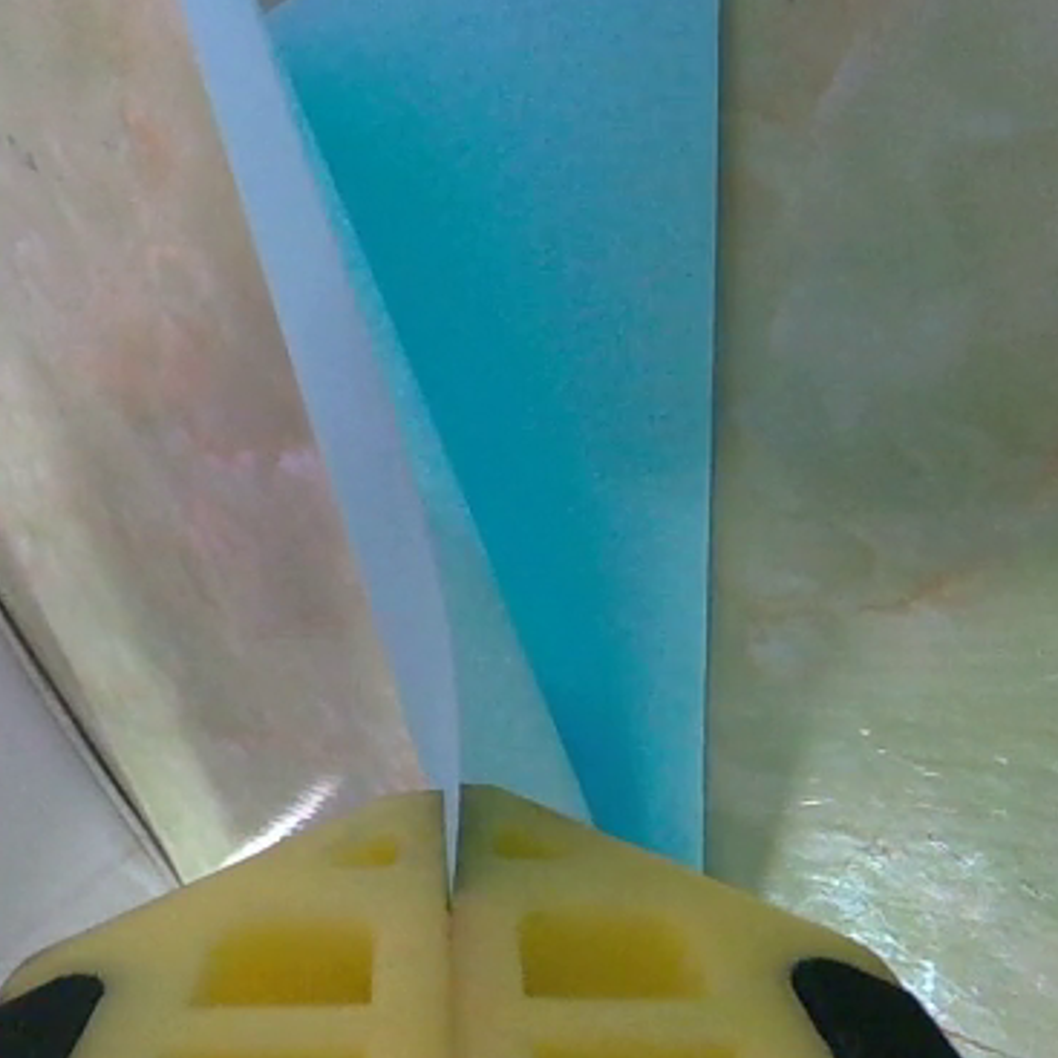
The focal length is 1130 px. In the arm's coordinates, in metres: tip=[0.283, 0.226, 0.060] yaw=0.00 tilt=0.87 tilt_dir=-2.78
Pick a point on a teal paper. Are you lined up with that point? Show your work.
Teal paper: at (505, 70)
Spot straight below the gripper: (781, 550)
Gap right in the image ≈ -0.037 m
Gap up in the image ≈ 0.042 m
Image right, in the arm's axes = (cos(yaw), sin(yaw)) = (cos(0.00), sin(0.00)) = (1.000, 0.000)
Image up, in the arm's axes = (-sin(yaw), cos(yaw)) = (0.000, 1.000)
Move = gap right × image right + gap up × image up = -0.037 × (1.000, 0.000) + 0.042 × (0.000, 1.000) = (-0.037, 0.042) m
Goal = tip + move = (0.283, 0.226) + (-0.037, 0.042) = (0.246, 0.268) m
Distance to move = √((-0.037)² + 0.042²) = 0.056 m
Lined up (within 0.02 m)? 0.056 ≥ 0.02, so no
